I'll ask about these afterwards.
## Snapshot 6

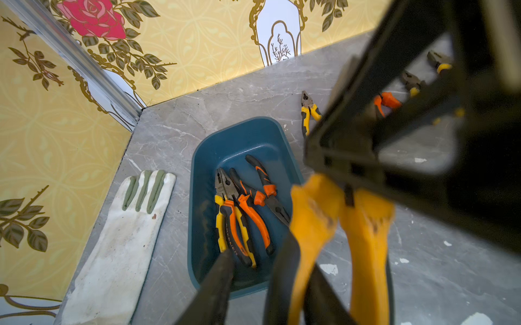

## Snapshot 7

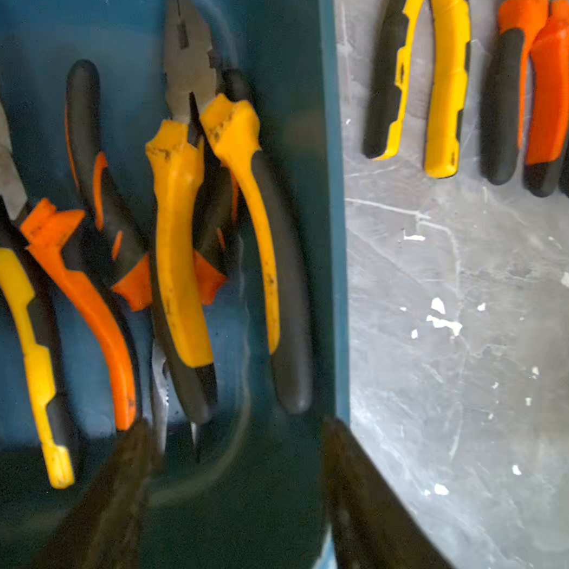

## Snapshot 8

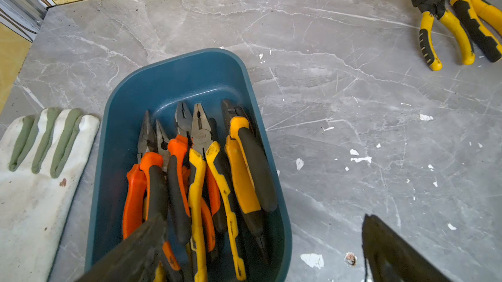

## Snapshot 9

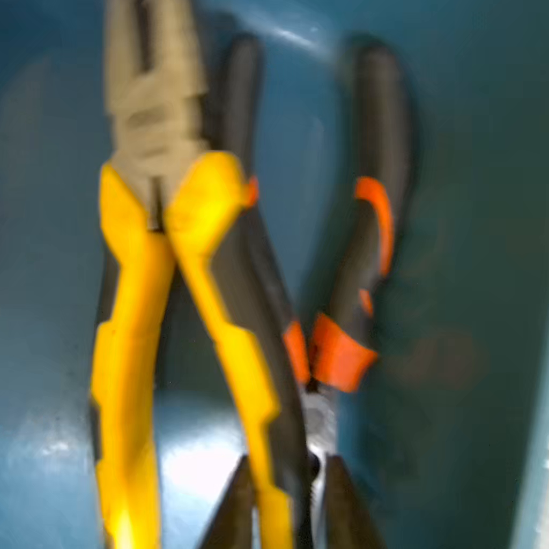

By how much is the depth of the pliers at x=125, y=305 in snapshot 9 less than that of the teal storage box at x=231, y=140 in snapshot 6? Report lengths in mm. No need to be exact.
265 mm
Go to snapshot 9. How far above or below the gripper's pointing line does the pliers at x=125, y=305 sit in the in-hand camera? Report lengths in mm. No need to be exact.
Up 43 mm
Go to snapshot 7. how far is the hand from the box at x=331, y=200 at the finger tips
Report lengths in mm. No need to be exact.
71 mm
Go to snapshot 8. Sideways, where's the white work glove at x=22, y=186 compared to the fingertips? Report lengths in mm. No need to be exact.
Left 298 mm
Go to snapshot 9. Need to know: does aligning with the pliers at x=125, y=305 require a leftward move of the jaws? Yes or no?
Yes
